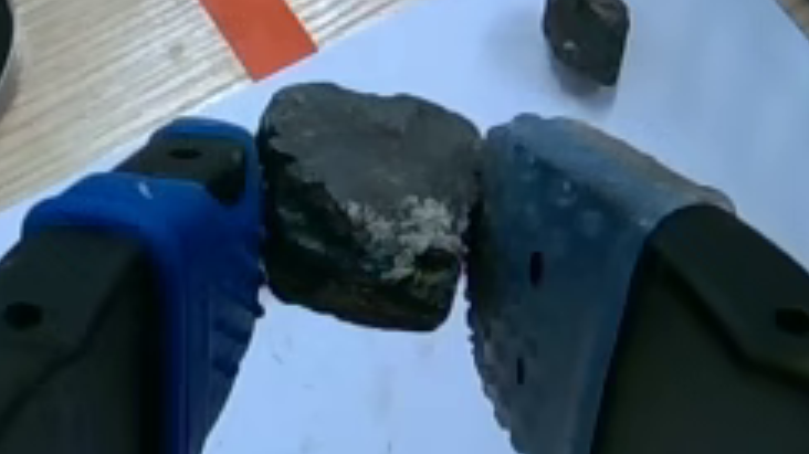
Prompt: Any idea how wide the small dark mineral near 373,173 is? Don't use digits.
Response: Two centimetres

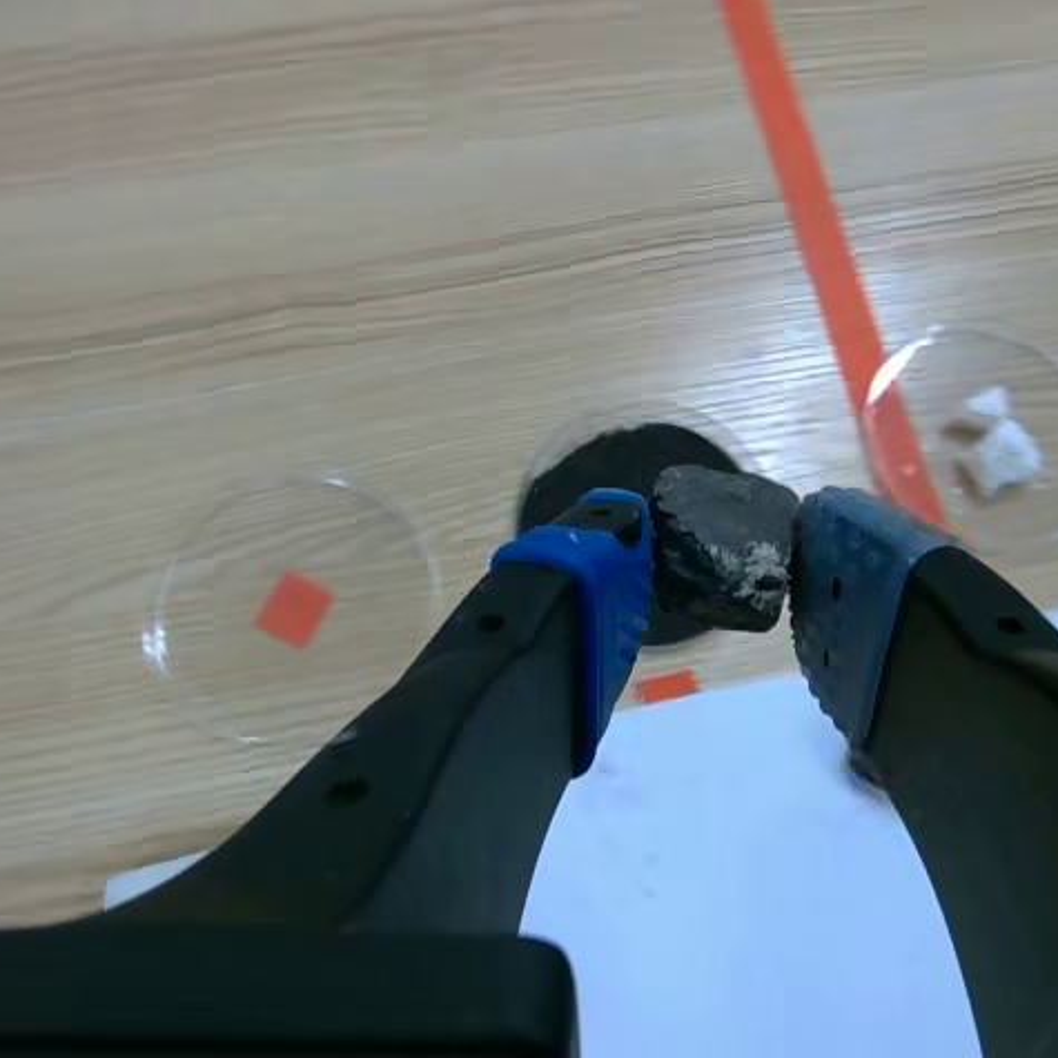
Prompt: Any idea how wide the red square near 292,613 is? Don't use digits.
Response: Two centimetres

